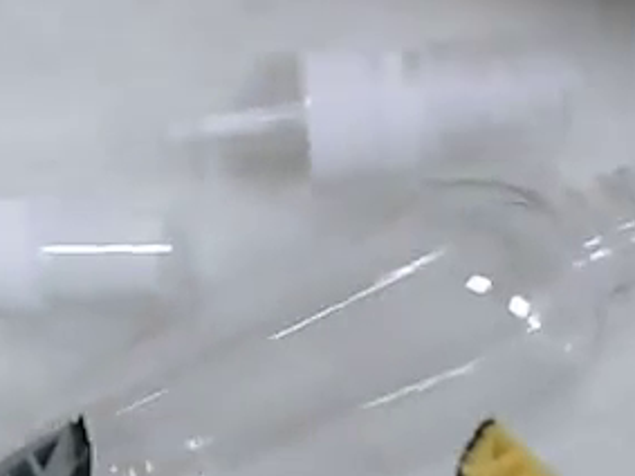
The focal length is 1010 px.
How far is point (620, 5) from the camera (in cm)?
17.5
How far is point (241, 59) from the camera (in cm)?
18.7
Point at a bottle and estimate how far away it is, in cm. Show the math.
Pixel: (465, 308)
Edge pixels: (321, 266), (429, 460)
Apparent span = √((429 - 321)² + (460 - 266)²) = 222 px
Real span ≈ 4.6 cm
Depth = focal length × real span / apparent span = 1010 × 4.6 / 222 = 20.9 cm
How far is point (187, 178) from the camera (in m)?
0.20
